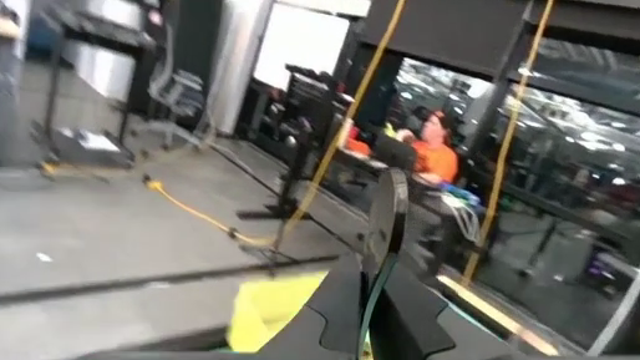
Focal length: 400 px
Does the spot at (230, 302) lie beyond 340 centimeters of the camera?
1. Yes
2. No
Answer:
2
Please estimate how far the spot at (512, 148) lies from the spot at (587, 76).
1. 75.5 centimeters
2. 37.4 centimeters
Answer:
1
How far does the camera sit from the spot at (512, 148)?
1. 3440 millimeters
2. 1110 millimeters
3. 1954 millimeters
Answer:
1
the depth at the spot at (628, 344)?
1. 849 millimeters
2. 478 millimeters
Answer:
1
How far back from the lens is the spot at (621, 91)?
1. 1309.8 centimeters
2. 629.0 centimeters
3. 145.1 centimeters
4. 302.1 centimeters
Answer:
4
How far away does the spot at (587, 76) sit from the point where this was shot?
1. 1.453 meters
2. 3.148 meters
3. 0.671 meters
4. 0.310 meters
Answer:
2
